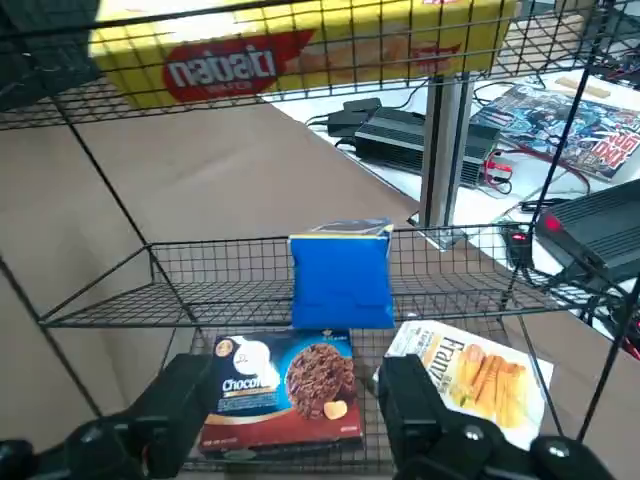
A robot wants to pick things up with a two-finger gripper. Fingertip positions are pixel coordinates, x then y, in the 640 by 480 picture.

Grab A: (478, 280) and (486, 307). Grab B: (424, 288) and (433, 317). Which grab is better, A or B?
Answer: B

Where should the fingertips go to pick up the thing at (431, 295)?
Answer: [[439, 282], [446, 310]]

